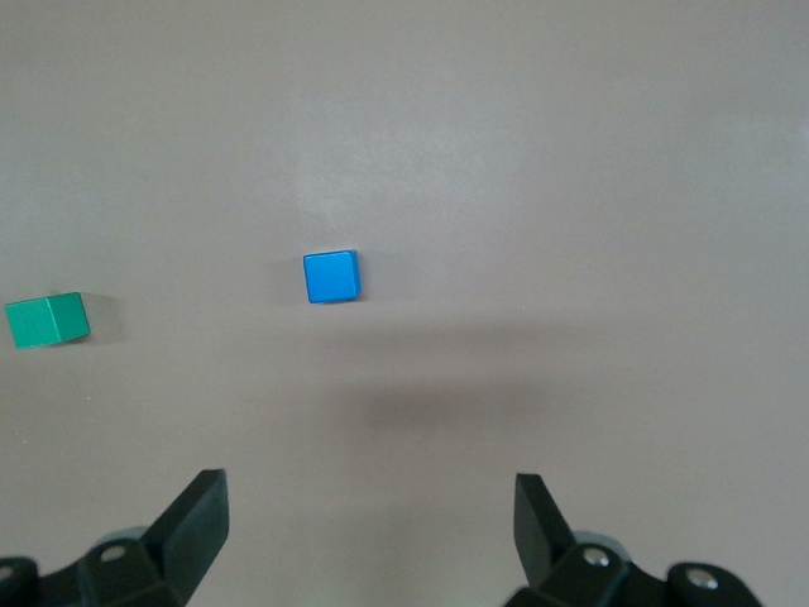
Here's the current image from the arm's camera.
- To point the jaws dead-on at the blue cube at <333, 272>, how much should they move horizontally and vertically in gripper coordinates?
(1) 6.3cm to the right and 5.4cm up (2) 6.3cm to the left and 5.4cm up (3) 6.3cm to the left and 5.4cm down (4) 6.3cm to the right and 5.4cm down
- (2) 6.3cm to the left and 5.4cm up
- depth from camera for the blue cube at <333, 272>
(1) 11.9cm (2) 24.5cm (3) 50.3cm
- (3) 50.3cm
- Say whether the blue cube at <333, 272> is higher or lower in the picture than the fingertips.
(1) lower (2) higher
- (2) higher
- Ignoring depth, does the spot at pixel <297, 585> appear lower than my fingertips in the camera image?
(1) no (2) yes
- (2) yes
